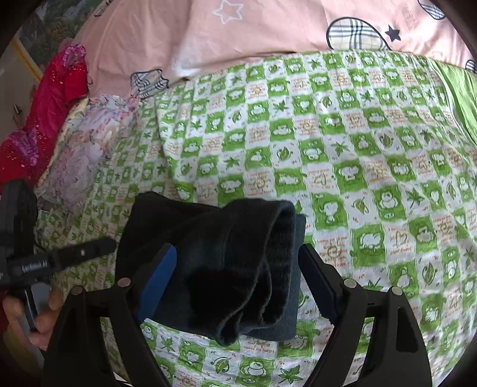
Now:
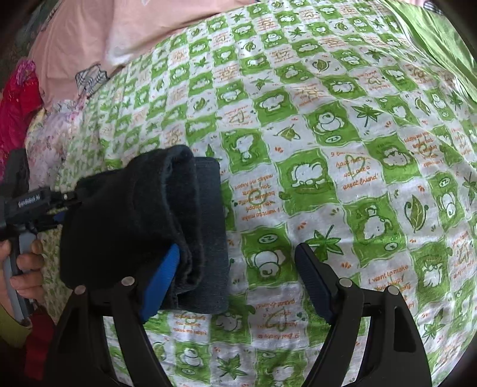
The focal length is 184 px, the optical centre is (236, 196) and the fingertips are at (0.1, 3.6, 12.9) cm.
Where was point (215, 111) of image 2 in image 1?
[299, 166]
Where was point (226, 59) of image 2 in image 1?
[305, 109]
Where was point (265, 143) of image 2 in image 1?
[346, 213]
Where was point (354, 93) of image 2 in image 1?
[408, 176]
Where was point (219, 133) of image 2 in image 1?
[310, 194]
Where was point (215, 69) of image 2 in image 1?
[295, 118]
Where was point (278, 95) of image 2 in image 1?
[354, 166]
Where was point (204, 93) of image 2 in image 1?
[287, 143]
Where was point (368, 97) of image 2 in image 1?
[416, 181]
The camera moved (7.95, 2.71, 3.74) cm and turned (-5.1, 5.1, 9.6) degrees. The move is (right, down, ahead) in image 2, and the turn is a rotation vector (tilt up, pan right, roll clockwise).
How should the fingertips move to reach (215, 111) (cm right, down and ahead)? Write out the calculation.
In image 1: (299, 166)
Lens distortion: too large to triangulate
Estimated depth ≈ 19.9 cm
Right of the camera ≈ -2.5 cm
Down from the camera ≈ -10.0 cm
From the fingertips = (right, down, depth) - fingertips = (-2.5, -10.0, 19.9) - (0.1, 3.6, 12.9) = (-2.6, -13.6, 7.0) cm
Between the fingers? no
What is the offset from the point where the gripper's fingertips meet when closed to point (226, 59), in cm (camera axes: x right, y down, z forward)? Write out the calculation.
In image 1: (305, 109)
Lens distortion: too large to triangulate
Estimated depth ≈ 22.3 cm
Right of the camera ≈ -1.6 cm
Down from the camera ≈ -21.0 cm
From the fingertips = (right, down, depth) - fingertips = (-1.6, -21.0, 22.3) - (0.1, 3.6, 12.9) = (-1.7, -24.6, 9.4) cm
Between the fingers? no
